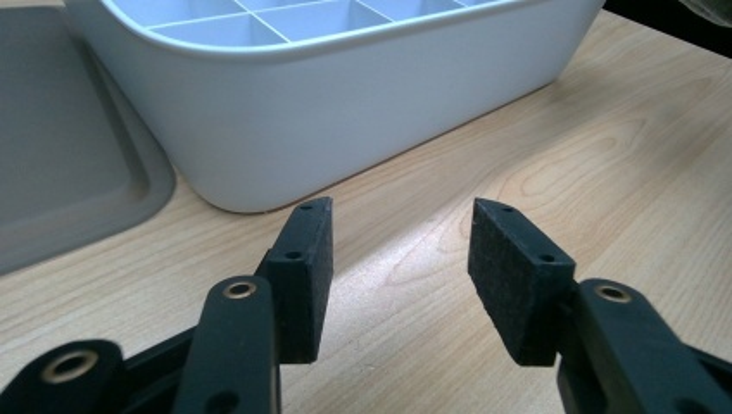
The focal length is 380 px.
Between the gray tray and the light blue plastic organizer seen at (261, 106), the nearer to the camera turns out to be the light blue plastic organizer.
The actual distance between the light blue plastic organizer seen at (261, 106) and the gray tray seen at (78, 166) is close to 4.3 in.
